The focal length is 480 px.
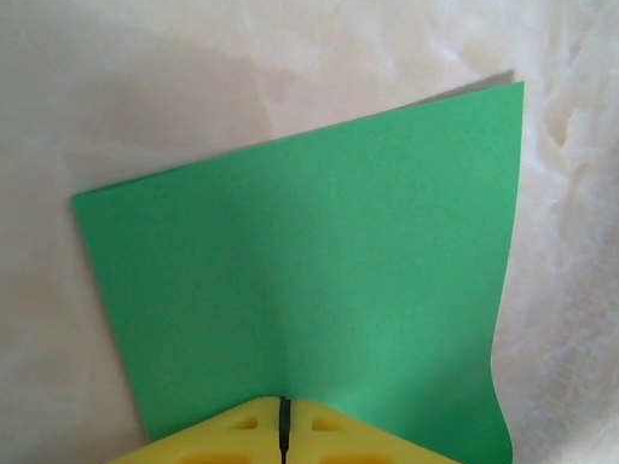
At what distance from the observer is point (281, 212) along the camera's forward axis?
0.264 ft

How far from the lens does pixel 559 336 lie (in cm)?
16.2

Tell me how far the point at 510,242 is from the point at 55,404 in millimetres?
111

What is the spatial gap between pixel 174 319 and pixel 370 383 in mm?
54

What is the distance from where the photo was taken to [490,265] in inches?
4.88

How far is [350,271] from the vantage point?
95mm

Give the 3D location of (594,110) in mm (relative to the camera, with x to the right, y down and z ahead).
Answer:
(77, -33, 134)

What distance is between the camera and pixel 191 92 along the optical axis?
0.218 feet

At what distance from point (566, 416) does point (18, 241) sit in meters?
0.202

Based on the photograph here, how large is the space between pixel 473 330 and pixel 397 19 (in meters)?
0.082

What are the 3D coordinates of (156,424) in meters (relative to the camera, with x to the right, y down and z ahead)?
(-0.026, 0.032, 0.077)

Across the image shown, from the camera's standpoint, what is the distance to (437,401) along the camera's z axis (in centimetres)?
12.8

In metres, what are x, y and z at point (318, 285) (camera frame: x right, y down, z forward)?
(0.002, 0.010, 0.091)

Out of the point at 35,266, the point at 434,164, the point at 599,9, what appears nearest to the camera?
the point at 35,266

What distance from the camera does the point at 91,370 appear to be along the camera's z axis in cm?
6.8

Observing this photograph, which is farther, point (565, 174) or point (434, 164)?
point (565, 174)

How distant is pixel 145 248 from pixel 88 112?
0.020 metres

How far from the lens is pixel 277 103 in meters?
0.075

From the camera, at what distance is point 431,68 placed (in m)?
0.093

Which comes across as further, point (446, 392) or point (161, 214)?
point (446, 392)

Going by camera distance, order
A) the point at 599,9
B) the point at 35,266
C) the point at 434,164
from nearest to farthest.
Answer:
the point at 35,266 < the point at 434,164 < the point at 599,9

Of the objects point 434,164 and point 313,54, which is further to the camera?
point 434,164

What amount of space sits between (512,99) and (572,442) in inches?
6.40
